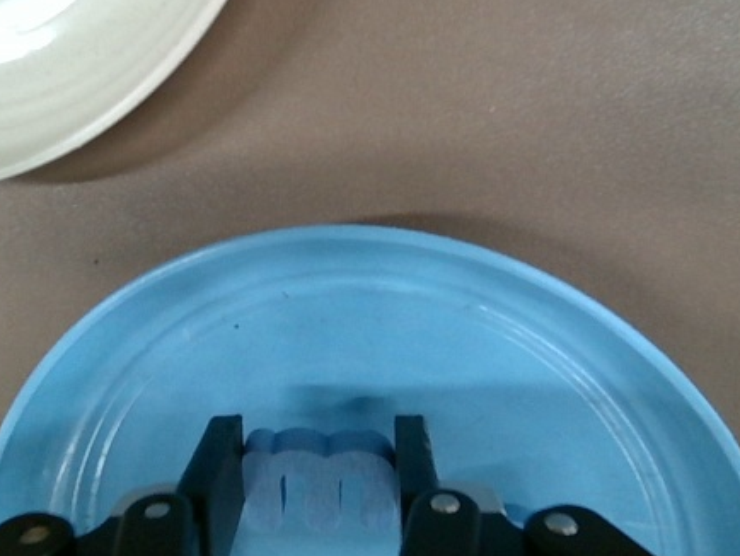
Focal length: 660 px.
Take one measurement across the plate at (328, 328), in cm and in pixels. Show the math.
Real span ~ 15.9 cm
Edge pixels: (39, 366), (731, 439)
Span in the image = sqrt((731 - 39)**2 + (439 - 366)**2) = 696 px
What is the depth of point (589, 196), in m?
0.16
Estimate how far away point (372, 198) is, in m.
0.17
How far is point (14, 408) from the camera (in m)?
0.16
